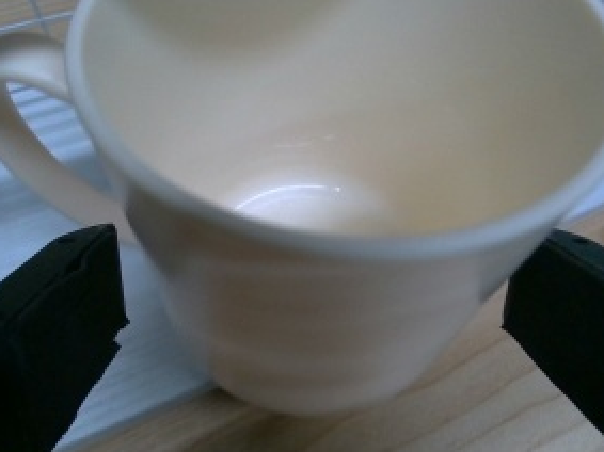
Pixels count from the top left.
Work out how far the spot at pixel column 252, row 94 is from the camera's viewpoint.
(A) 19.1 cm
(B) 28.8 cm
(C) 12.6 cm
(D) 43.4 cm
(C)

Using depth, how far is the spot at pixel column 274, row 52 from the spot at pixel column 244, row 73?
0.9 cm

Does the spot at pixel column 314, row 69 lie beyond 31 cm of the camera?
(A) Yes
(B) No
(B)

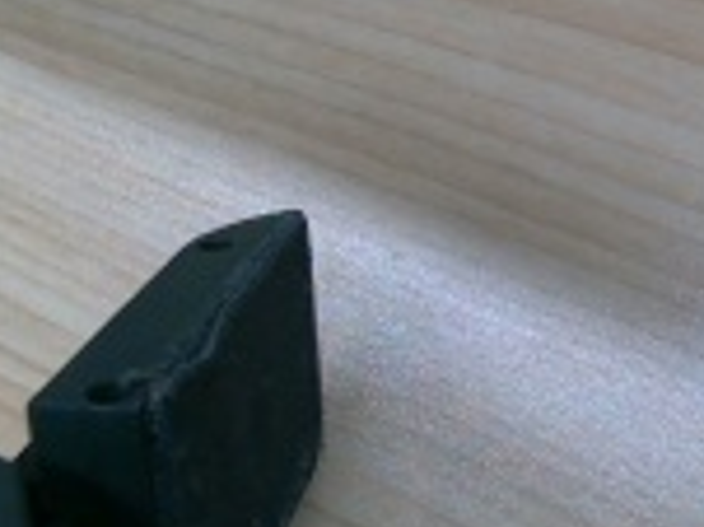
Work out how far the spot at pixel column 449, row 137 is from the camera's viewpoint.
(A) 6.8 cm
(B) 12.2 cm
(B)

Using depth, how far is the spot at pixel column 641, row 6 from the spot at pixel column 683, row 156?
2.4 cm

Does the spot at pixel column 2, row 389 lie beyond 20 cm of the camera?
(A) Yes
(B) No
(B)

